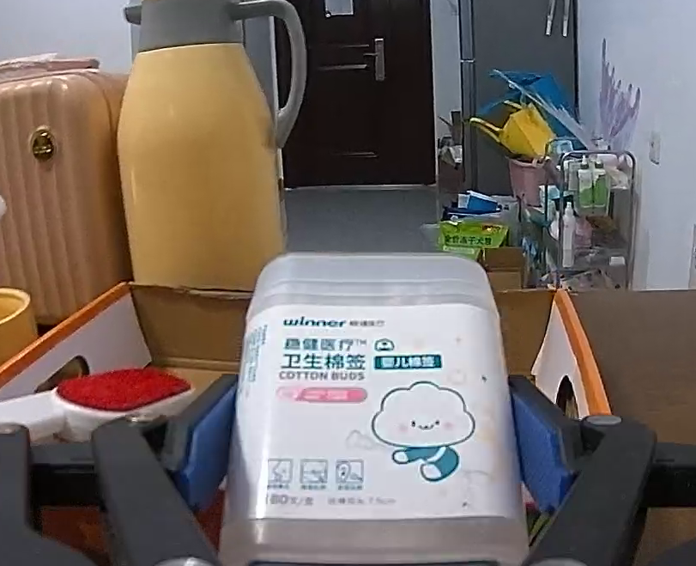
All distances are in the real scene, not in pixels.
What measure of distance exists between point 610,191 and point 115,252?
1.709 m

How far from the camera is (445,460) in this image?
11.4 cm

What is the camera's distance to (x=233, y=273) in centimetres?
53.6

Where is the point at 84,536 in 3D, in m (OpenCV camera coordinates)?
(-0.126, 0.122, 0.271)

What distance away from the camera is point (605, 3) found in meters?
2.134

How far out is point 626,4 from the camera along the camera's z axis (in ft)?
6.151

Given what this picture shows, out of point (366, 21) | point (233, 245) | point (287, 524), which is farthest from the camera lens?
point (366, 21)

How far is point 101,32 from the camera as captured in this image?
259.6 centimetres

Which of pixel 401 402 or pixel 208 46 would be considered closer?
pixel 401 402

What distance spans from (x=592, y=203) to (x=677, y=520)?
1730 millimetres

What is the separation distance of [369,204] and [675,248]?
2995 mm

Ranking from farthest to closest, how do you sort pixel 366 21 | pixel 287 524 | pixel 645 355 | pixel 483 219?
pixel 366 21
pixel 483 219
pixel 645 355
pixel 287 524

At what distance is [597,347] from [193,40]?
41.6 centimetres

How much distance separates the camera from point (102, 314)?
0.447m

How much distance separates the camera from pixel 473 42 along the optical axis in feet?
9.237

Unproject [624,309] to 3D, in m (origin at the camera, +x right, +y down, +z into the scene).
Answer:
(0.258, 0.028, 0.561)

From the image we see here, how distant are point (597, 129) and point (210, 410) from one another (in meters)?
2.581

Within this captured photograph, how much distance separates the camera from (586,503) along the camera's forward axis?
72 mm

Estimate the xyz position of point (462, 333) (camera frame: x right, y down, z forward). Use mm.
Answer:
(24, 11, 135)

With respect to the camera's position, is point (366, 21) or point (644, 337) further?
point (366, 21)

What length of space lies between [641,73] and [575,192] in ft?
1.472

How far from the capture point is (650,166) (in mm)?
1764

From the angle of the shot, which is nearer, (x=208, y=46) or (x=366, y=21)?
(x=208, y=46)
